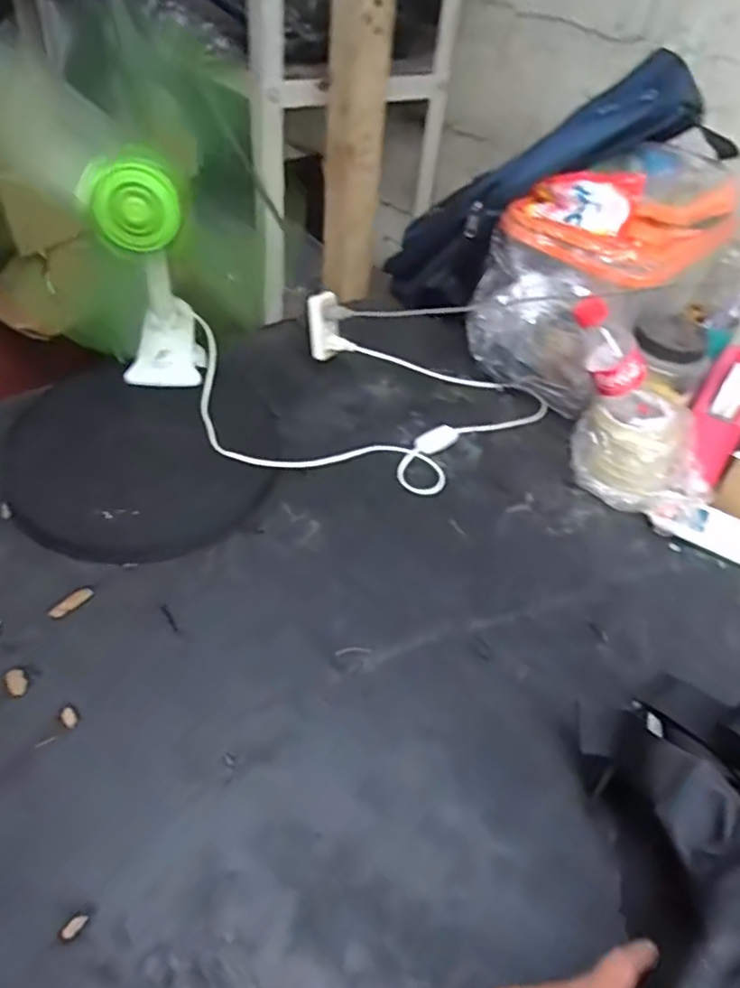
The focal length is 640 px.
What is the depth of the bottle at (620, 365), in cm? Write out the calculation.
Edges: (591, 296), (639, 418)
Actual size ≈ 13.7 cm
Apparent size = sqrt((639 - 591)^2 + (418 - 296)^2) = 131 px
Depth = focal length * actual size / apparent size = 640 * 13.7 / 131 = 66.9 cm
